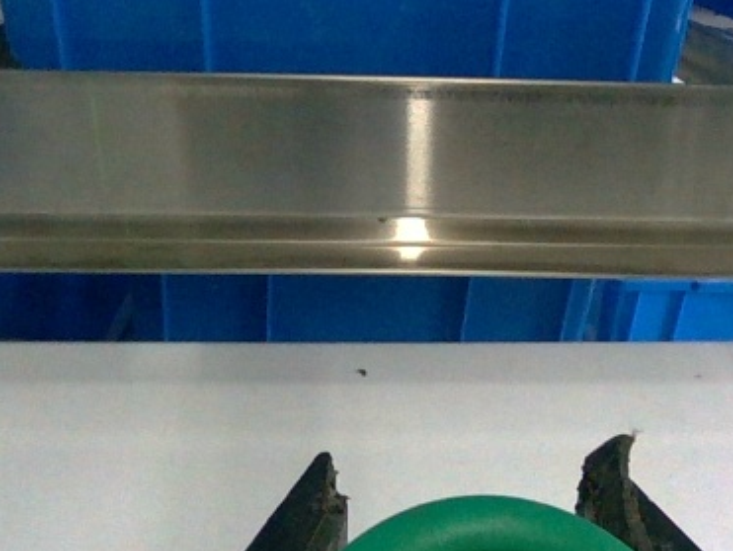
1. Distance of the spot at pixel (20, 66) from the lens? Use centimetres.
38.6 cm.
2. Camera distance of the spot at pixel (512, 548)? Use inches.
2.7 in.
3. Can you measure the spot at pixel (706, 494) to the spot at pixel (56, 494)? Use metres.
0.320 m.
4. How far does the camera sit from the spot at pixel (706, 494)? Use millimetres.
390 mm.
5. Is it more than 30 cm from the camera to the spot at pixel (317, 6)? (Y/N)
Y.
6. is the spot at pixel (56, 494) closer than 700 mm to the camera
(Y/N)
Y.
